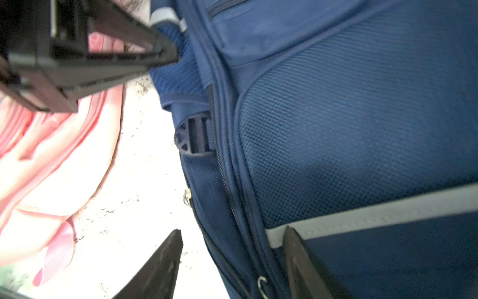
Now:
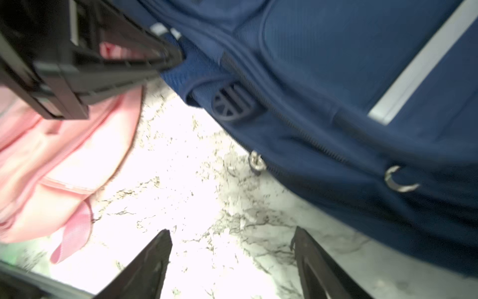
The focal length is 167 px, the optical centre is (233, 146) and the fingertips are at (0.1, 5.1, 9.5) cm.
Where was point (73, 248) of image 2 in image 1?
[56, 269]
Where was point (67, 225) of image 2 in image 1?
[49, 247]
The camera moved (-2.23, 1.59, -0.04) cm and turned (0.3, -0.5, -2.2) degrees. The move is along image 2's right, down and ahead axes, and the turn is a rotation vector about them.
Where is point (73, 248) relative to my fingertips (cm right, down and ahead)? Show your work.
Match in image 1: (56, 269)
Lens distortion: small
Corrected for the turn = (56, 269) rotated by (-0.3, 0.5, 2.2) degrees = (54, 262)
Shift in x = 54 - 73 = -19 px
Pixels from centre = 54 - 233 = -179 px
Depth = (focal length · move right - pixels from centre · move ahead) / shift = (167 · (-2.23) - (-179) · (-0.04)) / (-19) = (-372.41 - 7.16) / (-19) = -379.57 / (-19) = 20.0 cm
Right of the camera ≈ -19.2 cm
Down from the camera ≈ 11.5 cm
Offset = (right, down, depth) - fingertips = (-19.2, 11.5, 20.0) - (0.1, 5.1, 9.5) = (-19.3, 6.4, 10.5) cm
Between the fingers? no
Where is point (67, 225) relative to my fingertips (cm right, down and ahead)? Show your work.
Match in image 1: (49, 247)
Lens distortion: small
Corrected for the turn = (49, 247) rotated by (-0.3, 0.5, 2.2) degrees = (48, 240)
Shift in x = 48 - 67 = -19 px
Pixels from centre = 48 - 233 = -185 px
Depth = (focal length · move right - pixels from centre · move ahead) / shift = (167 · (-2.23) - (-185) · (-0.04)) / (-19) = (-372.41 - 7.4) / (-19) = -379.81 / (-19) = 20.0 cm
Right of the camera ≈ -19.9 cm
Down from the camera ≈ 8.8 cm
Offset = (right, down, depth) - fingertips = (-19.9, 8.8, 20.0) - (0.1, 5.1, 9.5) = (-20.0, 3.7, 10.5) cm
Between the fingers? no
